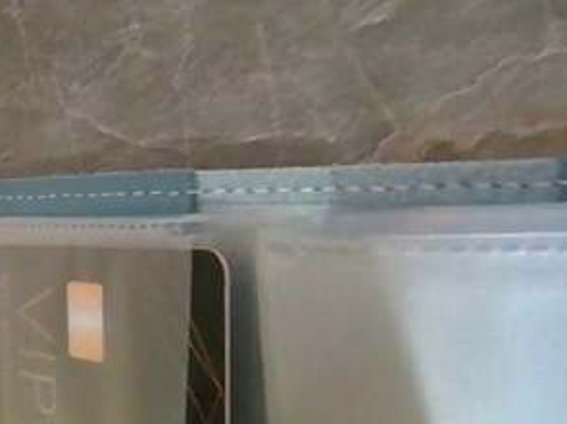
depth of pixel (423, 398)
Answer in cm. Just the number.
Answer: 8
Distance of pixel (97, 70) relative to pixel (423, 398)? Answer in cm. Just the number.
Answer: 7
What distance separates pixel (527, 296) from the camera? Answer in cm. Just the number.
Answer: 8
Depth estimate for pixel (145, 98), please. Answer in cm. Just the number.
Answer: 11
